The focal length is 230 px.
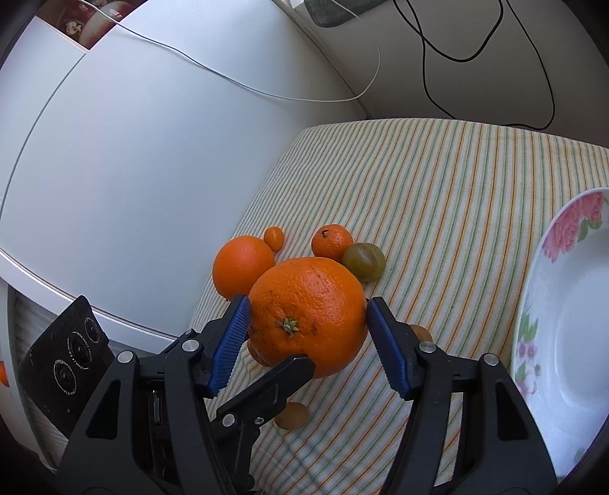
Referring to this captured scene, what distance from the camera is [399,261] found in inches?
6.46

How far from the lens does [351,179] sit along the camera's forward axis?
23.6 centimetres

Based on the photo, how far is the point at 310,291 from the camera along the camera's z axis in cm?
10.7

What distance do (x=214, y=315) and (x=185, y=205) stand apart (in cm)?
16.1

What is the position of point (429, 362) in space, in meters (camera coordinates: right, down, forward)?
(0.041, 0.041, 0.063)

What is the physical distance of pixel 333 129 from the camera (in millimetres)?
308

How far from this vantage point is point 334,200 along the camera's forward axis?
23.8 centimetres

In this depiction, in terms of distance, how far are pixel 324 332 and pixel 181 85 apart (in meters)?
0.35

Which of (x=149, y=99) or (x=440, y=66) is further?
(x=440, y=66)

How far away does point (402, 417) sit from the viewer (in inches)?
4.13

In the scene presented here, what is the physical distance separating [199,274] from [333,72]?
1.541 ft

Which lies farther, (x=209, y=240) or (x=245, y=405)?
(x=209, y=240)

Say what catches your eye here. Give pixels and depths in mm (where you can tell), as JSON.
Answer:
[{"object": "flowered plate", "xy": [548, 305]}, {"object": "large orange", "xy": [307, 316], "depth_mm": 103}, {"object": "brown fruit", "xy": [421, 333]}]

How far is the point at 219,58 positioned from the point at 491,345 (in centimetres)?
45.6

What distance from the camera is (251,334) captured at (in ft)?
0.38

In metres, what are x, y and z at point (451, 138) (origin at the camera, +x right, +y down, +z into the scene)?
(0.137, -0.096, 0.175)

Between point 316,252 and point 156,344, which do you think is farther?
point 156,344

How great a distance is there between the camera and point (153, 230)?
0.928 ft
